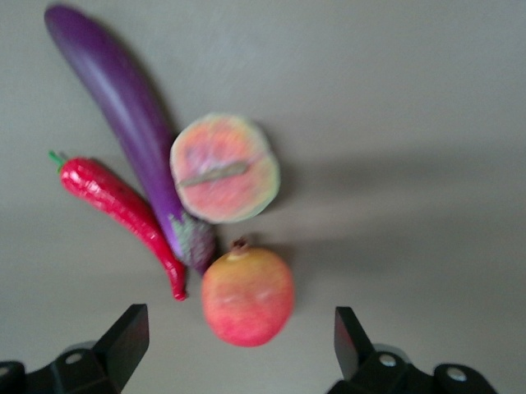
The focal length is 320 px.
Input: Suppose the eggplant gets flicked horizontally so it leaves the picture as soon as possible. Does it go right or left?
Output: left
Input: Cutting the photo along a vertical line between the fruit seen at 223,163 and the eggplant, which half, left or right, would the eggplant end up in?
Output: left
